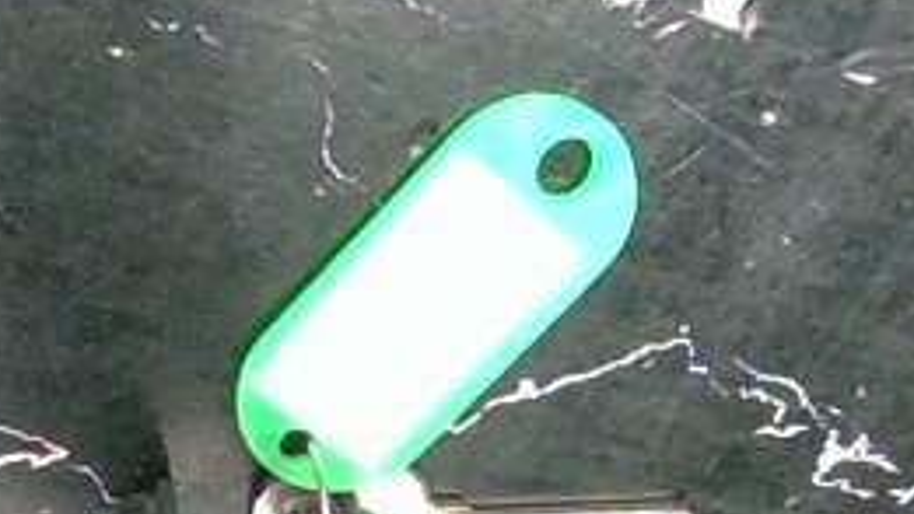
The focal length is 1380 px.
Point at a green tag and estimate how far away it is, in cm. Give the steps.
Pixel: (509, 222)
Edge pixels: (263, 465), (607, 122)
Span in the image = sqrt((607 - 263)^2 + (465 - 122)^2) = 486 px
Real span: about 4.9 cm
Depth = focal length * real span / span in the image = 1380 * 4.9 / 486 = 13.9 cm
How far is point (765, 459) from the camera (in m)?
0.159
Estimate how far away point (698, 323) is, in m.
0.148
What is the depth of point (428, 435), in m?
0.146
